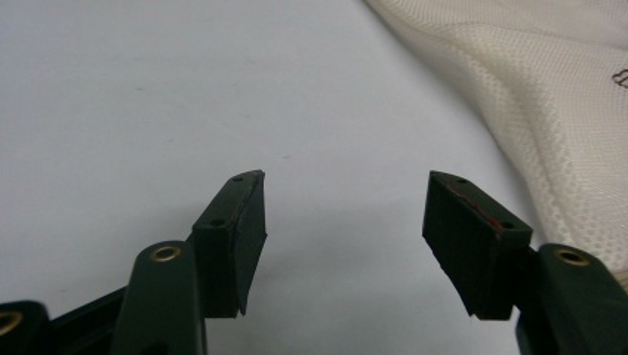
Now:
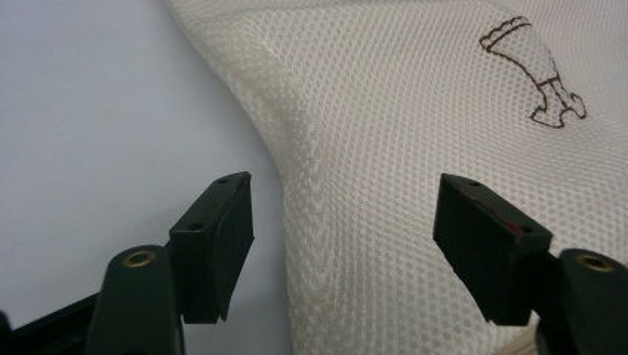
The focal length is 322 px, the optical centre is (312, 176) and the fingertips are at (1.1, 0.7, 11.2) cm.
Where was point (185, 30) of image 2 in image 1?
[410, 29]
